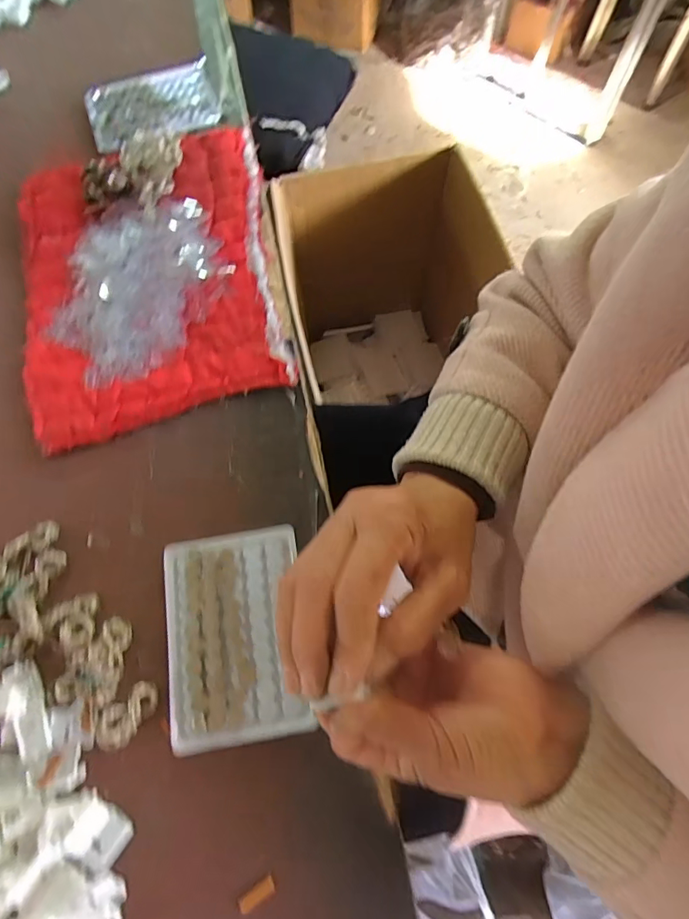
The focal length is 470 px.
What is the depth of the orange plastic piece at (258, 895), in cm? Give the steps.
Endpoints: (238, 909), (274, 881)
Physical size ≈ 2.6 cm
Apparent size = √((274 - 238)² + (909 - 881)²) = 46 px
Distance = focal length · physical size / apparent size = 470 · 2.6 / 46 = 26.6 cm
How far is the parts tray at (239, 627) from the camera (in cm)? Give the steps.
Endpoints: (217, 536), (242, 746)
Physical size ≈ 14.4 cm
Apparent size = √((242 - 217)² + (746 - 536)²) = 211 px
Distance = focal length · physical size / apparent size = 470 · 14.4 / 211 = 32.1 cm
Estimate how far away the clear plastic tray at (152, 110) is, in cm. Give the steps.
Endpoints: (90, 126), (214, 91)
Physical size ≈ 13.8 cm
Apparent size = √((214 - 90)² + (126 - 91)²) = 129 px
Distance = focal length · physical size / apparent size = 470 · 13.8 / 129 = 50.3 cm
